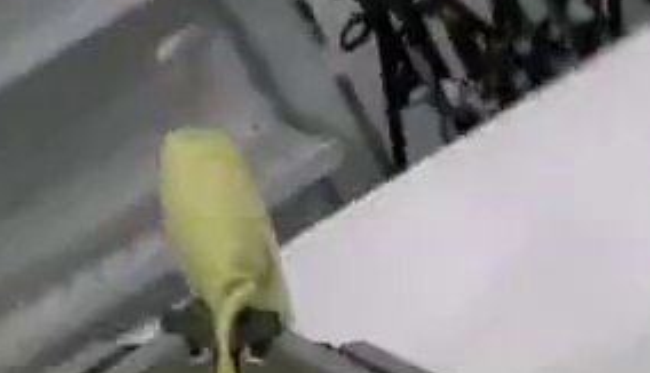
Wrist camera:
What's the range from the camera to point [516, 250]?
0.48 m

what is distance of point [571, 124] to the camera
0.61 m

Point [175, 28] and point [85, 33]: which is further from the camera?
point [175, 28]

distance camera point [351, 51]
1.56 m

How far away from the viewer does point [99, 186] sit?
1.41 m

